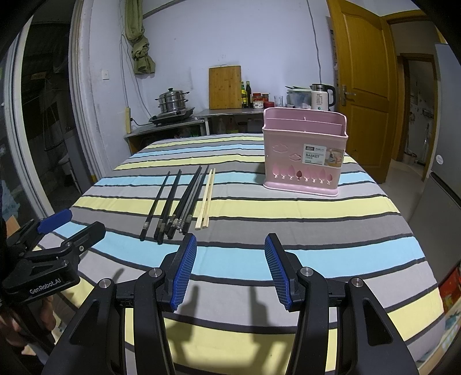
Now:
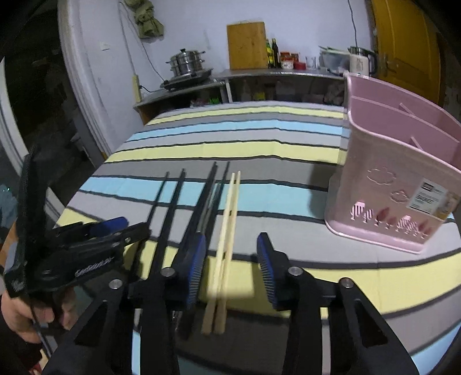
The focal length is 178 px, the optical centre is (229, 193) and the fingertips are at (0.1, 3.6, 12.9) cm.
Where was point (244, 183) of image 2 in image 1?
[217, 173]
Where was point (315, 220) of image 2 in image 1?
[257, 184]
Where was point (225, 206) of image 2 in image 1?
[207, 182]
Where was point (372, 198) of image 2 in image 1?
[281, 162]
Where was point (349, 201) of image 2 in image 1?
[270, 167]
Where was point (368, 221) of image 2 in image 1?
[285, 177]
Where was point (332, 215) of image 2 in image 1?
[266, 179]
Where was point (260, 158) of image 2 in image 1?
[228, 162]
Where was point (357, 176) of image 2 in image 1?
[268, 152]
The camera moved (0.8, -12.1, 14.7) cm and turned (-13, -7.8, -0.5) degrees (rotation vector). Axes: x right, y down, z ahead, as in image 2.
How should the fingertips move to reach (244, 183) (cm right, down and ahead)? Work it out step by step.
In image 1: (217, 173)
Lens distortion: small
With the camera's turn undone = (217, 173) rotated by (13, 7.8, 0.5) degrees = (242, 130)
Disparity in y = 130 - 183 = -53 px
Pixels from centre = 130 - 193 = -63 px
Depth = (focal length * move down - pixels from centre * move ahead) / disparity = (178 * (-12.1) - (-63) * 14.7) / (-53) = (-2153.8 - (-926.1)) / (-53) = -1227.7 / (-53) = 23.2 cm
Right of the camera = (x - centre x) * depth / focal length = (244 - 229) * 23.2 / 178 = 2.0 cm
Down from the camera = (y - centre y) * depth / focal length = (183 - 193) * 23.2 / 178 = -1.3 cm
From the fingertips = (right, down, depth) - fingertips = (2.0, -1.3, 23.2) - (0.1, 3.6, 12.9) = (1.9, -4.9, 10.3) cm
Would the fingertips close on that exact spot? no
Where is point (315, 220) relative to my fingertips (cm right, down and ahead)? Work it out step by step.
In image 1: (257, 184)
Lens distortion: small
With the camera's turn undone = (257, 184) rotated by (13, 7.8, 0.5) degrees = (285, 142)
Disparity in y = 142 - 220 = -78 px
Pixels from centre = 142 - 193 = -51 px
Depth = (focal length * move down - pixels from centre * move ahead) / disparity = (178 * (-12.1) - (-51) * 14.7) / (-78) = (-2153.8 - (-749.7)) / (-78) = -1404.1 / (-78) = 18.0 cm
Right of the camera ≈ 9.6 cm
Down from the camera ≈ 3.0 cm
From the fingertips = (right, down, depth) - fingertips = (9.6, 3.0, 18.0) - (0.1, 3.6, 12.9) = (9.5, -0.6, 5.1) cm
Would the fingertips close on that exact spot? no
